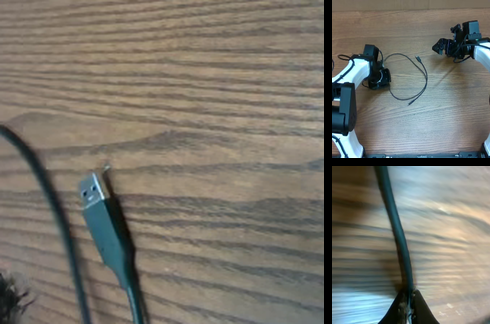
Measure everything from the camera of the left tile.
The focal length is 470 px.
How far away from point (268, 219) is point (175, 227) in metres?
0.043

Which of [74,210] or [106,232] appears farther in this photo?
[74,210]

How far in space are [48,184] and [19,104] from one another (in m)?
0.048

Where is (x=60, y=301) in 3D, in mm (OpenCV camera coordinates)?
(-47, 67, 245)

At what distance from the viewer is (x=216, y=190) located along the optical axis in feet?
0.562

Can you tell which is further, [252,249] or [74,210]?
[74,210]

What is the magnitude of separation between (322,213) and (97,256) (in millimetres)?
114

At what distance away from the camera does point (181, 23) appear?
0.179 metres

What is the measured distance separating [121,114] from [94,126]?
1.9 cm

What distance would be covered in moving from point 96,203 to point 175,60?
0.071m

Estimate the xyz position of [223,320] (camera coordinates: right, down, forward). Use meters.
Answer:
(0.023, 0.057, 0.173)

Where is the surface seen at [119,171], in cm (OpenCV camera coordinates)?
(-1.7, 0.4, 20.9)

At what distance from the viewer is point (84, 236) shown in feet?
0.749

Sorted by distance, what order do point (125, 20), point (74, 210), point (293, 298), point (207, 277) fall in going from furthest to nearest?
1. point (74, 210)
2. point (125, 20)
3. point (207, 277)
4. point (293, 298)

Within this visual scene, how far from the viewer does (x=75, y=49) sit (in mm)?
226

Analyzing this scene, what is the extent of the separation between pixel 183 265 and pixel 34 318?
4.44 inches

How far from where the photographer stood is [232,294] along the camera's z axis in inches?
6.66

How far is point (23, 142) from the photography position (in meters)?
0.261

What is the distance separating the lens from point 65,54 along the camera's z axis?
0.761ft

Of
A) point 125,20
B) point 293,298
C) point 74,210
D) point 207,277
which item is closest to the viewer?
point 293,298

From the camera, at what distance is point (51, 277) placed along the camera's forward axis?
0.249 metres

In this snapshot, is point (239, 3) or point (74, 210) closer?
point (239, 3)

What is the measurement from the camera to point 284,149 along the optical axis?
0.491 ft
